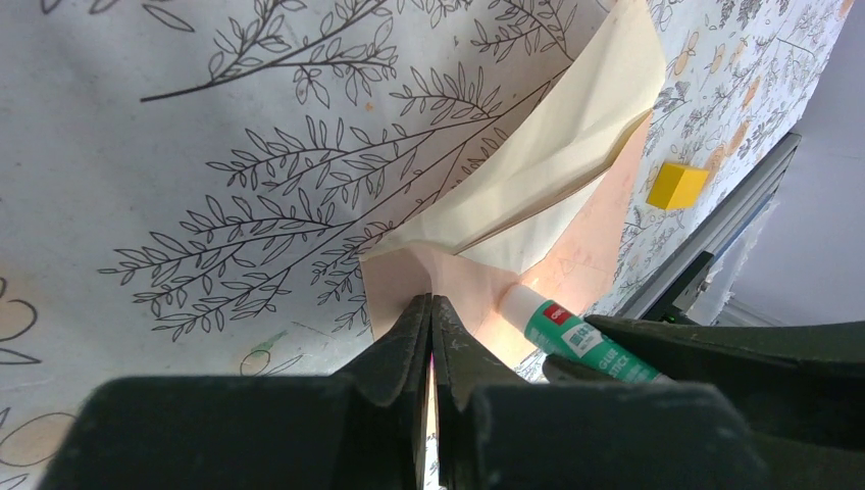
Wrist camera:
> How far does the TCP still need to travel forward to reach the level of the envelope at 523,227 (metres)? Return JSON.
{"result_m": 0.033}
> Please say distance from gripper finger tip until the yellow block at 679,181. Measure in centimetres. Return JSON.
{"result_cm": 17.8}
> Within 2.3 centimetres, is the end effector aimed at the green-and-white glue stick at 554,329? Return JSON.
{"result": false}
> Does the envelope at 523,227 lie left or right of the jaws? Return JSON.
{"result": "right"}
